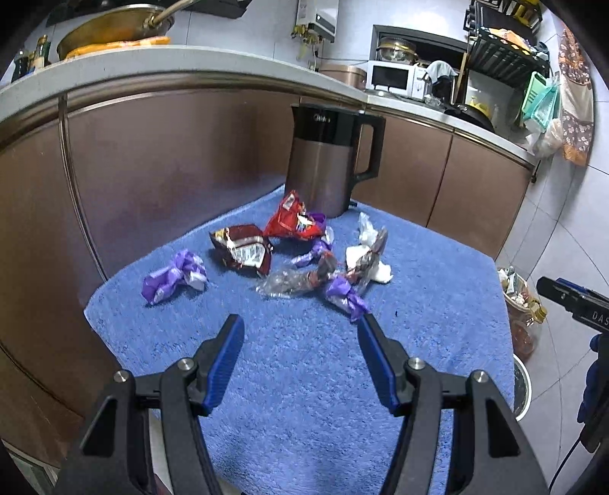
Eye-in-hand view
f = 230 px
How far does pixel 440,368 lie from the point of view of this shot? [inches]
8.7 in
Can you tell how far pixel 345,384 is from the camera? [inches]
8.3 in
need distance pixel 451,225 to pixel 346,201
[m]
0.829 m
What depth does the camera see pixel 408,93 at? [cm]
114.8 cm
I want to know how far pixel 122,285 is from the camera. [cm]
27.1 cm
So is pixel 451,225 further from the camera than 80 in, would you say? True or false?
false
